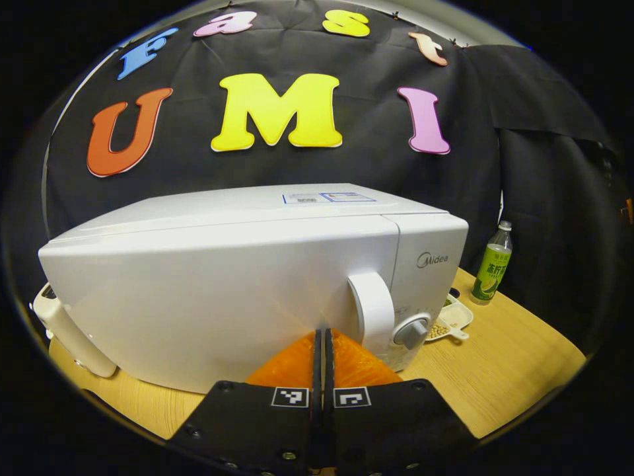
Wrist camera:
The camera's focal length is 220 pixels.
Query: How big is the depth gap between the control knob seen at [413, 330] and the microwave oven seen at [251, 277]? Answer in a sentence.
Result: With the microwave oven seen at [251, 277] set to zero depth, the control knob seen at [413, 330] sits at 3.8 cm.
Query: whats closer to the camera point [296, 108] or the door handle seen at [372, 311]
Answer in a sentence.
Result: In the depth comparison of point [296, 108] and the door handle seen at [372, 311], the closer one is the door handle seen at [372, 311].
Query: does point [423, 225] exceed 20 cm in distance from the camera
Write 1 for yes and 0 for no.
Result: 0
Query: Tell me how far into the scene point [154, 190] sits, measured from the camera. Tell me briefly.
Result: The scene depth at point [154, 190] is 38.7 cm.
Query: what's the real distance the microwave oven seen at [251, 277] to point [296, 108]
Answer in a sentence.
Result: A string stretched from the microwave oven seen at [251, 277] to point [296, 108] would measure 53.2 cm.
